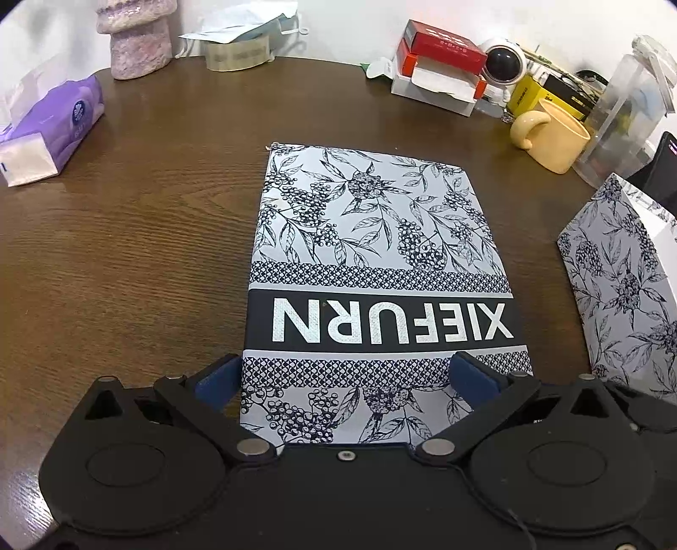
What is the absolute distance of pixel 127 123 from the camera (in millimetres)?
263

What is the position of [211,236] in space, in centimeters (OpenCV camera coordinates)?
(-9.5, -2.9, 20.7)

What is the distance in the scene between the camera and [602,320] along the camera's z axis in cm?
19.9

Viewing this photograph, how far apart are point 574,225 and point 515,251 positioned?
77 mm

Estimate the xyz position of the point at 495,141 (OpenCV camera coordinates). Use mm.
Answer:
(199, -185, 362)

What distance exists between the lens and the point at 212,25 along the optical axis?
0.335 metres

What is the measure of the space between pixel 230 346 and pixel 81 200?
0.205 meters

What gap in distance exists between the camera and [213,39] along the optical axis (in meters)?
0.313

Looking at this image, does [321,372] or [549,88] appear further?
[549,88]

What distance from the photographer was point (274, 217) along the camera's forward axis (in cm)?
17.7

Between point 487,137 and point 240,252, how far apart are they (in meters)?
0.346

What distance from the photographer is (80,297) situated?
0.531 feet

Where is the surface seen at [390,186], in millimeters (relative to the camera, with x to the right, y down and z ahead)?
(29, -63, 208)

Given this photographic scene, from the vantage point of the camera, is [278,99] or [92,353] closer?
[92,353]

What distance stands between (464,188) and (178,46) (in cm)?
50.5

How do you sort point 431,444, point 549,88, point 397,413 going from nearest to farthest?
1. point 431,444
2. point 397,413
3. point 549,88

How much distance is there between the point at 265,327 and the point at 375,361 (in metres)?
0.054

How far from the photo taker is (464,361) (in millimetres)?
120

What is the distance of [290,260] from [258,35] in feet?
1.235

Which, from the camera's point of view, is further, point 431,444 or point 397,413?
point 397,413

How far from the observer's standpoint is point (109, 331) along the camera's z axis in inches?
6.18

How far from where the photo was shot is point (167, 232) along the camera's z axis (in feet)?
0.660

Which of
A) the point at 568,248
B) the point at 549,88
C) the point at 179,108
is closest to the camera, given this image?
the point at 568,248
